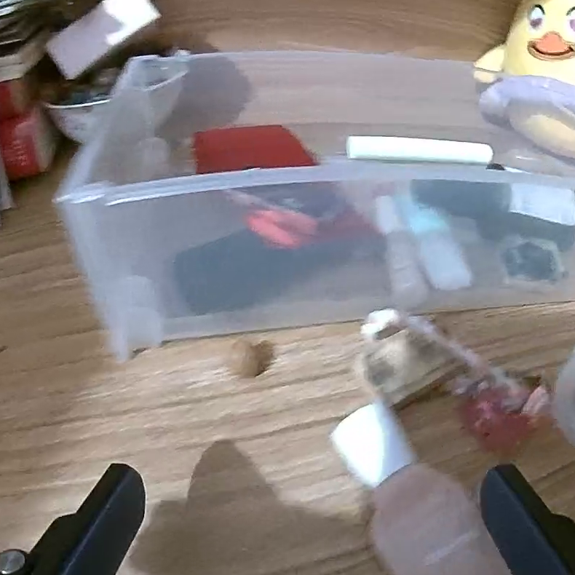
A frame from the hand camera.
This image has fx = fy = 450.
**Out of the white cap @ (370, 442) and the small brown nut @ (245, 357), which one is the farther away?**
small brown nut

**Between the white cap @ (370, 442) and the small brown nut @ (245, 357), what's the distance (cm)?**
5.8

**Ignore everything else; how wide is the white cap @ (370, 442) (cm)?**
2.1

